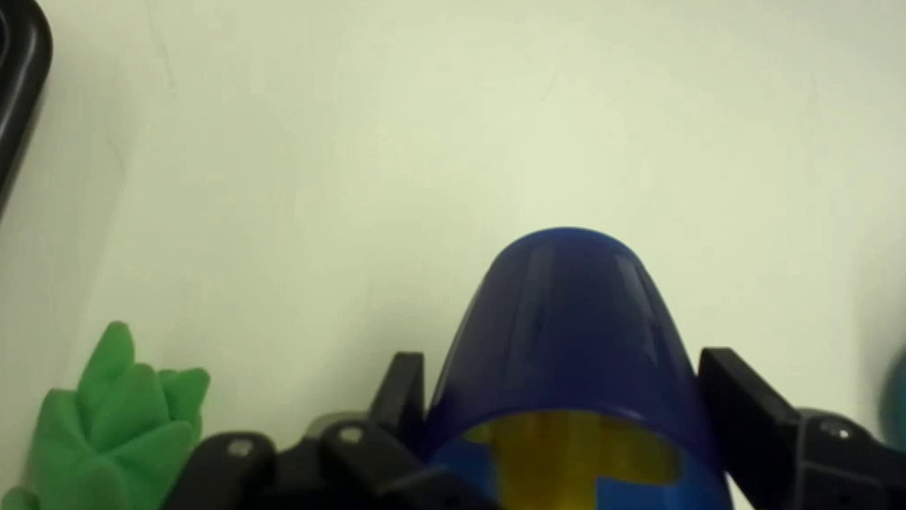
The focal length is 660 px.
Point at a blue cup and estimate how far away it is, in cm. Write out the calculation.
Pixel: (569, 333)
Edge pixels: (440, 378), (695, 378)
Size in pixels = 695 - 440 = 255 px
True size ~ 5.7 cm
Depth = focal length * true size / size in pixels = 660 * 5.7 / 255 = 14.8 cm
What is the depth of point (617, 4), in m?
0.324
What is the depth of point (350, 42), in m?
0.288
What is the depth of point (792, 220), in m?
0.320
